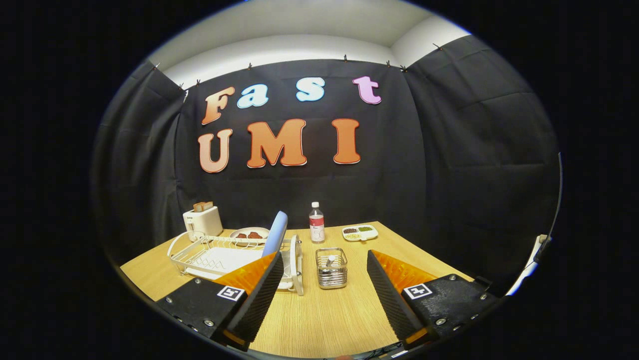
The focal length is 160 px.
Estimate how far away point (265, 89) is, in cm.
83.2
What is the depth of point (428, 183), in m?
0.82
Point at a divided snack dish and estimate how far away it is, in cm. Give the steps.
Location: (360, 232)
Endpoints: (342, 233), (378, 233)
Span in the image = 378 - 342 = 36 px
Actual span: about 15.3 cm
Distance = focal length * actual span / span in the image = 160 * 15.3 / 36 = 68.0 cm
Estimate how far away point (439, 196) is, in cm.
74.6
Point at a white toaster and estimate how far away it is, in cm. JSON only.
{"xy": [202, 220], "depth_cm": 55.0}
